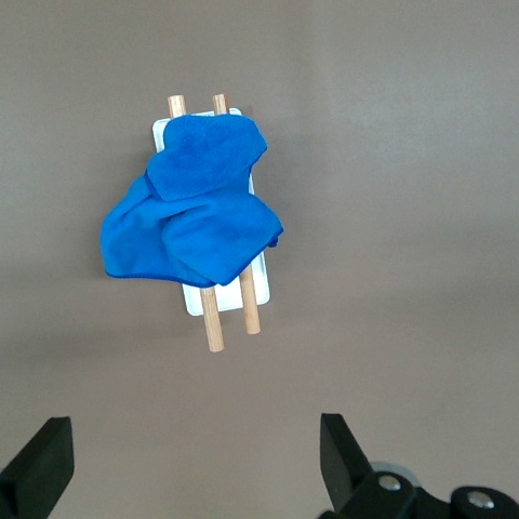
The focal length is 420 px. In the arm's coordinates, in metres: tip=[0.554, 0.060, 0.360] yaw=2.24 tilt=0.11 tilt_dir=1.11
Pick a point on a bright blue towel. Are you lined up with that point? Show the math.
Bright blue towel: at (189, 226)
Going straight down, the gripper lands at: (202, 284)
Gap right in the image ≈ -0.009 m
Gap up in the image ≈ 0.056 m
Image right, in the arm's axes = (cos(yaw), sin(yaw)) = (cos(2.24), sin(2.24)) = (-0.620, 0.784)
Image up, in the arm's axes = (-sin(yaw), cos(yaw)) = (-0.784, -0.620)
Move = gap right × image right + gap up × image up = -0.009 × (-0.620, 0.784) + 0.056 × (-0.784, -0.620) = (-0.038, -0.042) m
Target = tip + move = (0.554, 0.060) + (-0.038, -0.042) = (0.516, 0.018) m
Distance to move = √((-0.038)² + (-0.042)²) = 0.057 m
Lined up (within 0.02 m)? 0.057 ≥ 0.02, so no
